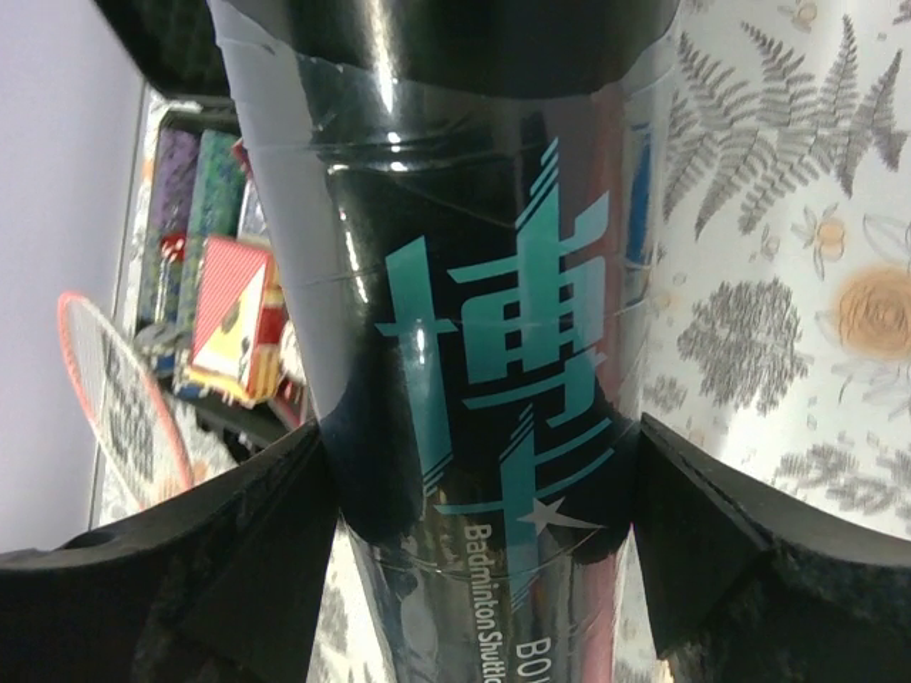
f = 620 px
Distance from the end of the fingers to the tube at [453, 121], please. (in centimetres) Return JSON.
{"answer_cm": 8.7}
